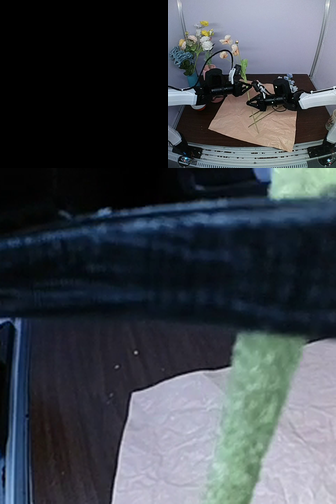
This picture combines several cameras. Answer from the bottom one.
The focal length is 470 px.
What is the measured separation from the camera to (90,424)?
40.2 cm

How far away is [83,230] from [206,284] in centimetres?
1.4

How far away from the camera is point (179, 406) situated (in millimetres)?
372

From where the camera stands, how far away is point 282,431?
31.5 cm

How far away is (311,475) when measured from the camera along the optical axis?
0.928ft

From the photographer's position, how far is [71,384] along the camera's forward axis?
451 mm

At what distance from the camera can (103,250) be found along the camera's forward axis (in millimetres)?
46

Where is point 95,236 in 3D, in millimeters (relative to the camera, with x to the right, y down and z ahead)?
(-7, -10, 45)

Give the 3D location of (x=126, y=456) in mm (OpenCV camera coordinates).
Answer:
(-33, 94, 358)

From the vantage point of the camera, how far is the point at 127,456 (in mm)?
358

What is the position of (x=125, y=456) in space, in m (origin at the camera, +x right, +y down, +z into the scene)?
(-0.034, 0.094, 0.359)

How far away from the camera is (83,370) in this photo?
458 millimetres

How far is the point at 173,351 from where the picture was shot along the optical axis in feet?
1.395

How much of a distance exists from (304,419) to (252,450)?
27.4 cm

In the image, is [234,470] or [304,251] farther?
[234,470]

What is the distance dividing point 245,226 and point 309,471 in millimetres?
277

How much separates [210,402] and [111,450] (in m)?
0.090

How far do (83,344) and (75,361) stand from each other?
0.024 metres
